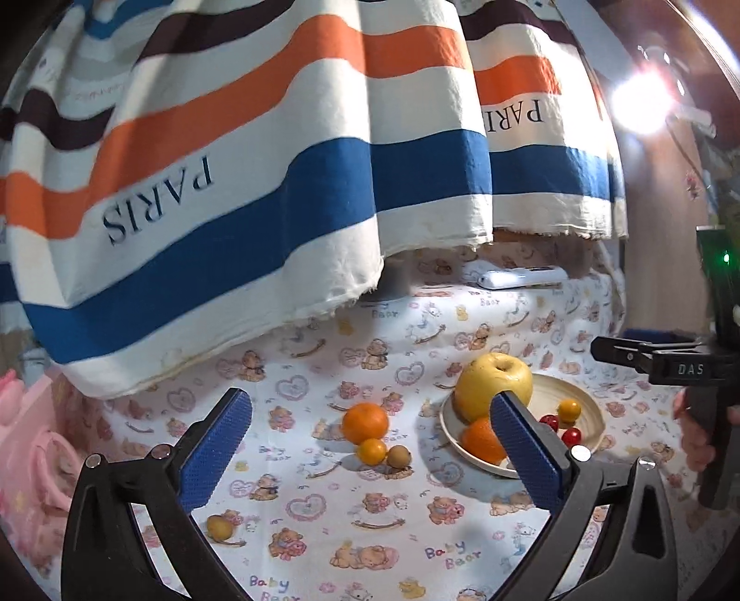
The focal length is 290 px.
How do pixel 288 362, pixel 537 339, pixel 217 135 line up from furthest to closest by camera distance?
pixel 537 339
pixel 288 362
pixel 217 135

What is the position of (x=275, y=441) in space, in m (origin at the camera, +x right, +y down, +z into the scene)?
(-0.108, 0.153, 0.291)

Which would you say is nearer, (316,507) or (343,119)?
(343,119)

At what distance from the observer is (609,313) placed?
40.4 centimetres

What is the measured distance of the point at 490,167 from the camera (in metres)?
0.239

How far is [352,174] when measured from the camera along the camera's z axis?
182 mm

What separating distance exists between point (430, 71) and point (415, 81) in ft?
0.065

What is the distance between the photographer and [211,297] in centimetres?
21.1

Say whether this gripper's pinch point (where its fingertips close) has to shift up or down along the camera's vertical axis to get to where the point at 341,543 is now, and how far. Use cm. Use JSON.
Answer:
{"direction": "down", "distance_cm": 14.7}

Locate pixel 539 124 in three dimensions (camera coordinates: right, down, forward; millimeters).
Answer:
(217, -234, 255)

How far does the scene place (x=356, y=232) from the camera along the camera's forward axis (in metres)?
0.191

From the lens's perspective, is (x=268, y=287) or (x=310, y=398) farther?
(x=310, y=398)

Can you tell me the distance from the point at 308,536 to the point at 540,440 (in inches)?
8.01

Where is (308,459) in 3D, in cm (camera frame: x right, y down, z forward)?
(-6.4, 16.0, 26.8)

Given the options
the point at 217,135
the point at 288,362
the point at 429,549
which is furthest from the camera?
the point at 288,362

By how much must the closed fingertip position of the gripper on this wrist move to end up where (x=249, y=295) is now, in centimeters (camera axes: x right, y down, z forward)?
(-9.9, -4.6, 9.1)

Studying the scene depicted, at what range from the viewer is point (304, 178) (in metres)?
0.178

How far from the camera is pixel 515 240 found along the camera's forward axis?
0.479 metres

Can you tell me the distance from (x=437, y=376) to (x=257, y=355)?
210 mm

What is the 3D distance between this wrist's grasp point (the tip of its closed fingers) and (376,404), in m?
0.188

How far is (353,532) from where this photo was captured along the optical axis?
175 millimetres

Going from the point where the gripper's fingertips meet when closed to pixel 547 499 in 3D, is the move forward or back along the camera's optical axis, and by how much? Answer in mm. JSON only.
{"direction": "back", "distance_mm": 77}

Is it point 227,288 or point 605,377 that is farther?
point 605,377

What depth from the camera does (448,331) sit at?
12.35 inches

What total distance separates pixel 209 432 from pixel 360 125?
0.726ft

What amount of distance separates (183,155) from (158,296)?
5.20 inches

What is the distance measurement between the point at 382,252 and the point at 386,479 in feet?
0.705
